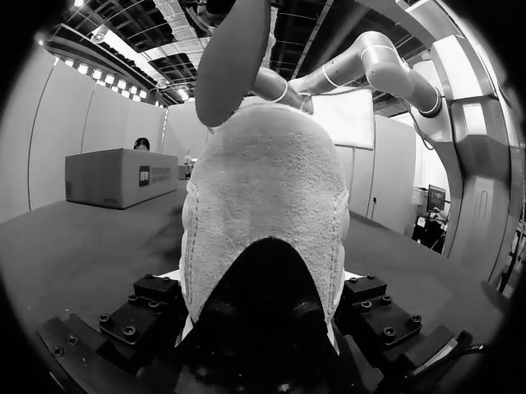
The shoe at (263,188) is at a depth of 2.6 inches.
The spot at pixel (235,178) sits 2.6 inches from the camera.
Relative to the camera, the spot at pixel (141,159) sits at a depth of 14.6 inches.
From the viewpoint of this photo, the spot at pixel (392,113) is 106.4 inches away.
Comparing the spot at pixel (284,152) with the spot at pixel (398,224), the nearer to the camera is the spot at pixel (284,152).
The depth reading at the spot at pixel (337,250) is 2.6 inches.
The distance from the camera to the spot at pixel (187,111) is 88.3 inches.
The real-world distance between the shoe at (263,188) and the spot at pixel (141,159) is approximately 17.8 inches.
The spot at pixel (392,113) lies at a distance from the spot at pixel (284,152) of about 175.0 inches.
